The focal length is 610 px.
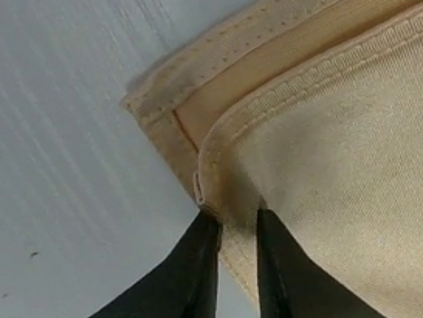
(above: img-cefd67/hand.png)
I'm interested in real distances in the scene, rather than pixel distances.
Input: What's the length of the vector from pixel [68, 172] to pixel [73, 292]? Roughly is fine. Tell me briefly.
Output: It comes to 4 centimetres.
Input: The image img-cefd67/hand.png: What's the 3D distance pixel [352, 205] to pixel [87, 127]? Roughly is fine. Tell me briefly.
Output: 6 centimetres
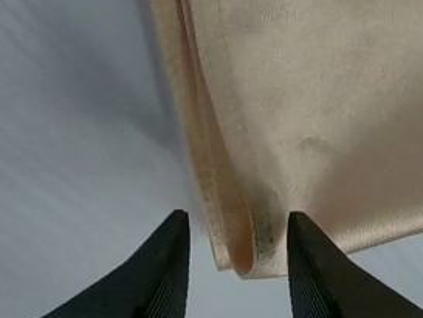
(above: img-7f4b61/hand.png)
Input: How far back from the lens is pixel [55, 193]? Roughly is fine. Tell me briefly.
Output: 17 centimetres or so.
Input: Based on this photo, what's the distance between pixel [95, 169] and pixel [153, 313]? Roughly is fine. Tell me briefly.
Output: It's about 8 centimetres.
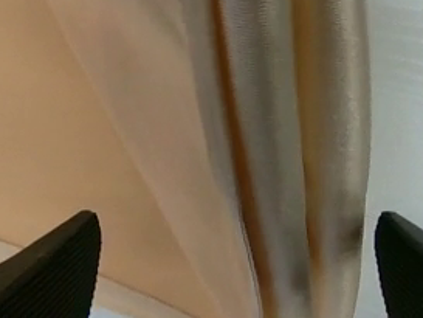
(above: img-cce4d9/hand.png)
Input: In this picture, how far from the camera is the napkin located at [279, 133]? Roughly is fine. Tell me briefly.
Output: Roughly 14 centimetres from the viewpoint.
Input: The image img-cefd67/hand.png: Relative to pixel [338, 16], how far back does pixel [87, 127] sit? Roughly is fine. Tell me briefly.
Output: Something like 2 centimetres.
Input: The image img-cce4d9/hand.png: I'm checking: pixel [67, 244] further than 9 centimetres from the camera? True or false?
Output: True.
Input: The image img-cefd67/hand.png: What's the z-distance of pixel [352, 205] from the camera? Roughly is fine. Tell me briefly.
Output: Estimated at 14 centimetres.
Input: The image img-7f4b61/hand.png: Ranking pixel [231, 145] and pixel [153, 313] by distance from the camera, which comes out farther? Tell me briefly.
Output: Pixel [231, 145] is further away.
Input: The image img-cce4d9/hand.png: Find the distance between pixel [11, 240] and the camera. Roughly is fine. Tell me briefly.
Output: 25 centimetres from the camera.
